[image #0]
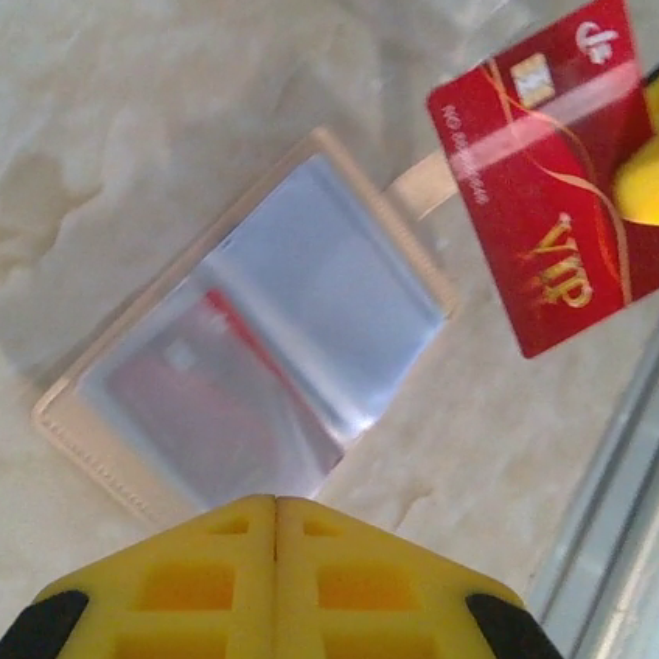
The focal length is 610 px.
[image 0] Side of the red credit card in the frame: right.
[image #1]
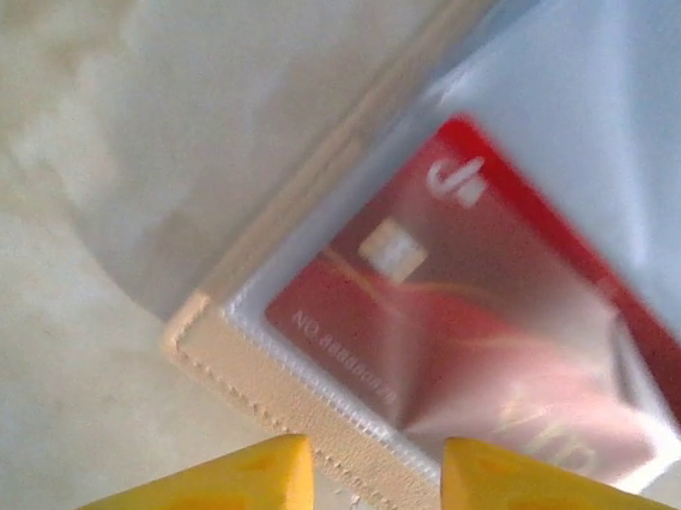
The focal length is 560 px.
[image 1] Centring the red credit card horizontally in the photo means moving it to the left.
